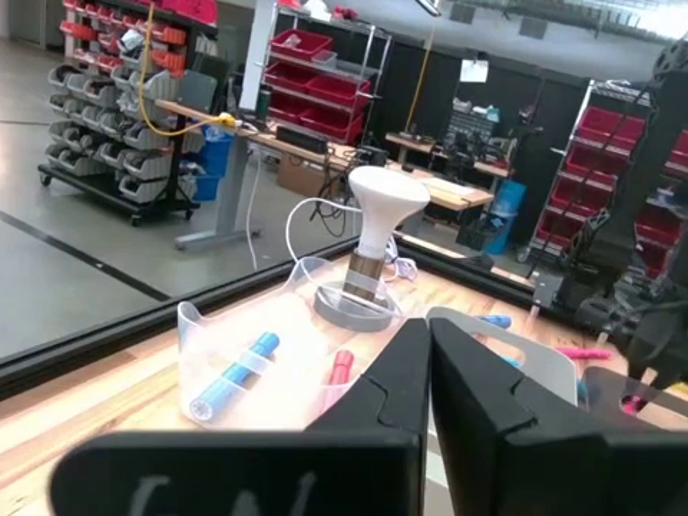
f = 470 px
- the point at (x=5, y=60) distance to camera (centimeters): 552
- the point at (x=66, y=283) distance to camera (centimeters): 222
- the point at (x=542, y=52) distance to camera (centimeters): 410
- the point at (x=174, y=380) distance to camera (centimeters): 38
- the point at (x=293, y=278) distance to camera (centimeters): 61
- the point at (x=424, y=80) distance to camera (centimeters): 441
